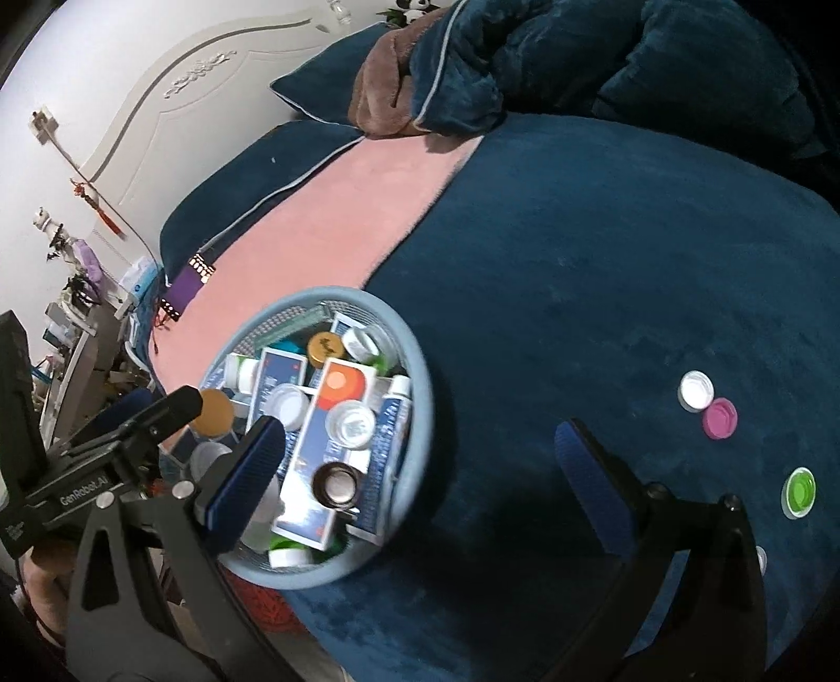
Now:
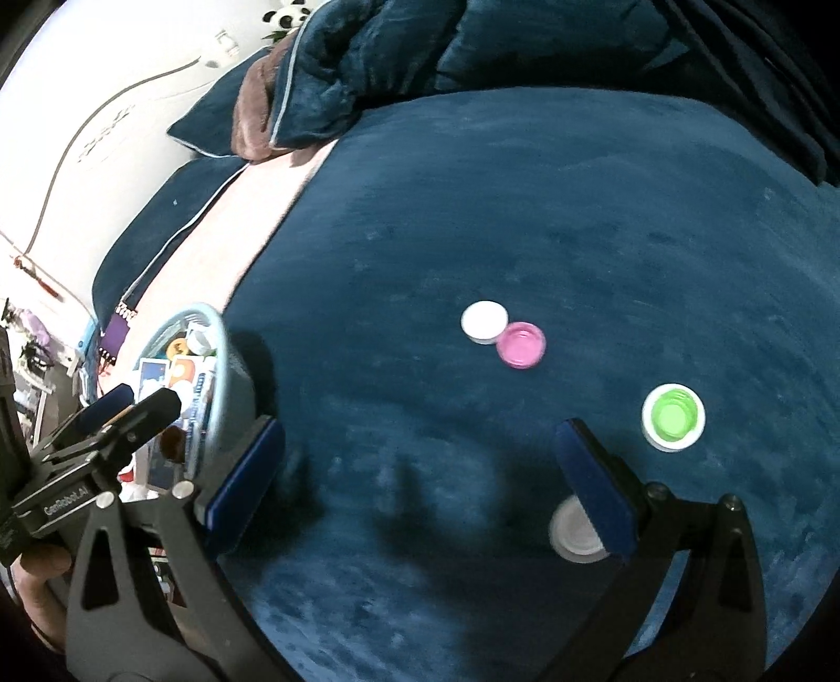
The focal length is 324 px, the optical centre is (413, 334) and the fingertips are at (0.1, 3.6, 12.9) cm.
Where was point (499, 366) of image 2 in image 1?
[701, 435]
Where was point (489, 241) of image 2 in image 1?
[687, 306]
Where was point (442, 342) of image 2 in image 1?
[656, 403]
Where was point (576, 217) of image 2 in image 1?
[752, 301]
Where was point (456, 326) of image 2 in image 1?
[668, 389]
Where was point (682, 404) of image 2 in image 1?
[805, 484]
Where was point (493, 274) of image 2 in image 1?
[693, 342]
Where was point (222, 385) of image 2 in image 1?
[427, 417]
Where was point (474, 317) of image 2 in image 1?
[689, 386]
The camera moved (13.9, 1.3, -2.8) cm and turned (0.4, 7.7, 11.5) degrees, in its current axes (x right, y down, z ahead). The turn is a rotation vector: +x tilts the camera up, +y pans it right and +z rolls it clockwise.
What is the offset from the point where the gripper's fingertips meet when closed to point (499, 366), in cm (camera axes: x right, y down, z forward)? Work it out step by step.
Match in image 1: (701, 435)
Lens distortion: too large to triangulate
Depth by eye ≈ 20.8 cm
Right of the camera ≈ 5.7 cm
Down from the camera ≈ 2.1 cm
Offset = (right, down, depth) - fingertips = (5.7, 2.1, 20.8) - (0.1, 3.6, 12.9) = (5.6, -1.5, 7.9) cm
Between the fingers? no
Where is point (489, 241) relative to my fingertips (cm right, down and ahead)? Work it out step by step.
Match in image 1: (687, 306)
Lens distortion: too large to triangulate
Depth by eye ≈ 26.7 cm
Right of the camera ≈ 6.5 cm
Down from the camera ≈ -8.1 cm
Offset = (right, down, depth) - fingertips = (6.5, -8.1, 26.7) - (0.1, 3.6, 12.9) = (6.4, -11.7, 13.8) cm
Between the fingers? no
